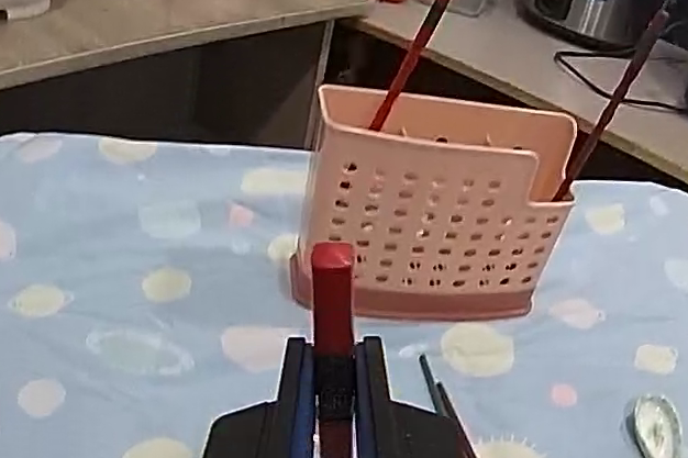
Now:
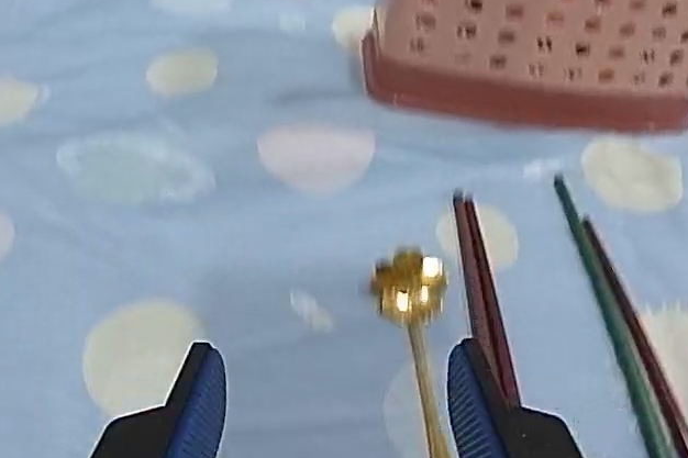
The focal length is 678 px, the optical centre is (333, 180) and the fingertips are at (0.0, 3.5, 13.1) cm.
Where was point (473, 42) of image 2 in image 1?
[363, 266]
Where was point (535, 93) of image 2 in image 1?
[409, 297]
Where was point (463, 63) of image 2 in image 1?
[357, 279]
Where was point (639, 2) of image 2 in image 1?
[477, 235]
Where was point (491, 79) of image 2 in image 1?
[378, 289]
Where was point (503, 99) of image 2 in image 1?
[387, 301]
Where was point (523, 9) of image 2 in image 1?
[396, 245]
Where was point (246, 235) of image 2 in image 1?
[219, 396]
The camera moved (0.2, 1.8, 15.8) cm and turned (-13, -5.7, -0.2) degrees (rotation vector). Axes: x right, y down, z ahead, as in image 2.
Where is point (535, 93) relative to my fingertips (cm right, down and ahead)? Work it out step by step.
Match in image 1: (409, 297)
Lens distortion: too large to triangulate
Estimated depth ≈ 31.9 cm
Right of the camera ≈ 9.9 cm
Down from the camera ≈ -4.2 cm
From the fingertips = (right, down, depth) - fingertips = (9.9, -4.2, 31.9) - (0.0, 3.5, 13.1) = (9.9, -7.7, 18.8) cm
Between the fingers? no
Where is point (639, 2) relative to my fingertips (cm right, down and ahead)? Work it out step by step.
Match in image 1: (477, 235)
Lens distortion: too large to triangulate
Estimated depth ≈ 28.2 cm
Right of the camera ≈ 14.1 cm
Down from the camera ≈ -8.2 cm
From the fingertips = (right, down, depth) - fingertips = (14.1, -8.2, 28.2) - (0.0, 3.5, 13.1) = (14.1, -11.7, 15.1) cm
Between the fingers? no
